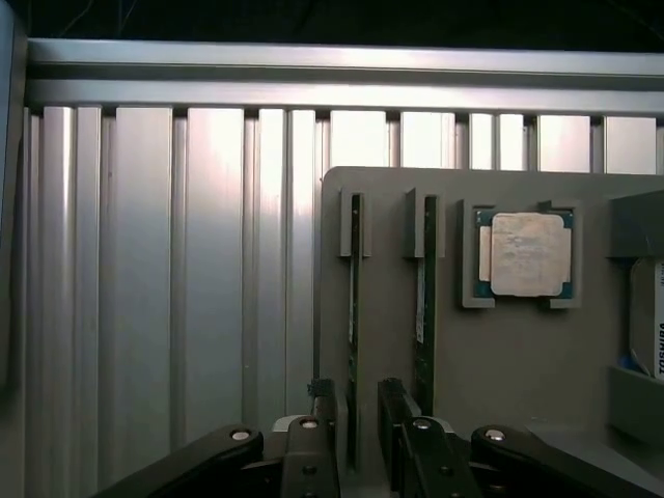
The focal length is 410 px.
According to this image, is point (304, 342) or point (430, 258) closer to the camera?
point (430, 258)

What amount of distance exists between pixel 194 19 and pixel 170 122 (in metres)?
1.009

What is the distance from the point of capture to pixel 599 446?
0.209m

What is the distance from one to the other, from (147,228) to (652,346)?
27.2 centimetres

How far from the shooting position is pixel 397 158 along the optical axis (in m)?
0.233

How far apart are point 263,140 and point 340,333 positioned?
0.116 meters

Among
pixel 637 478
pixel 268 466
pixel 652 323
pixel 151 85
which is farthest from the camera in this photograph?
pixel 151 85

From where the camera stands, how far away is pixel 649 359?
0.205m

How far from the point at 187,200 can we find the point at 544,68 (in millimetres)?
218

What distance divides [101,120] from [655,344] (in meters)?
0.317

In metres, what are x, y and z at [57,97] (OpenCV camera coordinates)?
(-0.153, -0.088, 0.225)

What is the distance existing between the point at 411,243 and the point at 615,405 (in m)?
0.145

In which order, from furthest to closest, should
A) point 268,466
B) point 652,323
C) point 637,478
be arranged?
point 652,323
point 637,478
point 268,466

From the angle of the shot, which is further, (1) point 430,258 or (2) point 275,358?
(2) point 275,358

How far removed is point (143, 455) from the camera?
22.3cm

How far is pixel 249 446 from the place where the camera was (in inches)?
3.64

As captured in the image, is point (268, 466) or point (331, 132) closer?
point (268, 466)

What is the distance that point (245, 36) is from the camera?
103.3cm

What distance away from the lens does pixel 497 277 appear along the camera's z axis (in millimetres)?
211

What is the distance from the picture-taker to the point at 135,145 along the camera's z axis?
0.227 metres

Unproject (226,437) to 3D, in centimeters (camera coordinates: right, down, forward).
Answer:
(-2.4, 4.3, 9.5)

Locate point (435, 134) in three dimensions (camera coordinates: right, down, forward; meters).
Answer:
(0.059, -0.068, 0.232)

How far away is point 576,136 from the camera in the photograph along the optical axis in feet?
0.768
